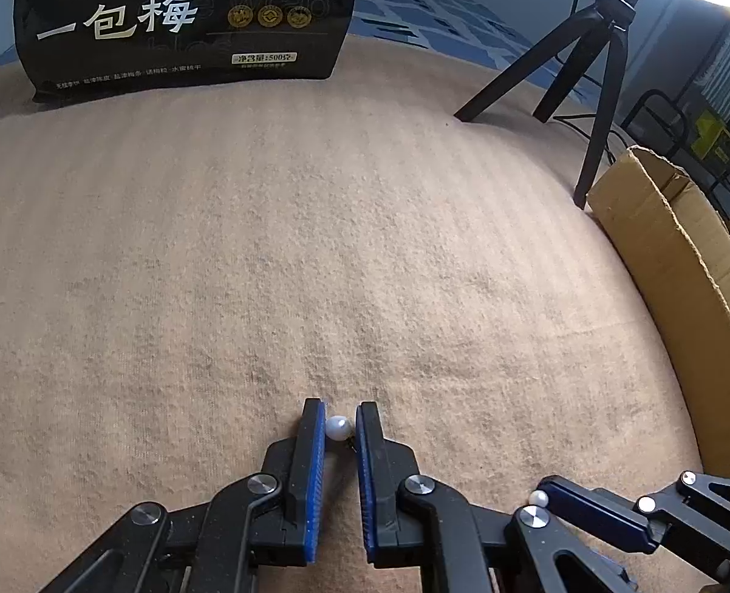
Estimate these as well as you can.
depth difference (the surface at (x=119, y=194) farther than the surface at (x=144, y=416))	43 mm
the surface at (x=124, y=151) ↔ the surface at (x=421, y=362) distance	188 mm
depth of the surface at (x=365, y=188)	190 mm
distance camera to the surface at (x=209, y=472)	103 mm
distance from camera to the surface at (x=421, y=362)	145 mm
farther of the surface at (x=124, y=151) and the surface at (x=37, y=393)	the surface at (x=124, y=151)
